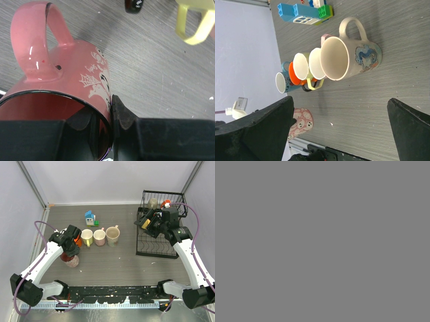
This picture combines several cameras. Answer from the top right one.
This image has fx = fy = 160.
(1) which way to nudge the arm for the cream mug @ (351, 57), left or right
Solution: right
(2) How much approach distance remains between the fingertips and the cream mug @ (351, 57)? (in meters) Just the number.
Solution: 0.158
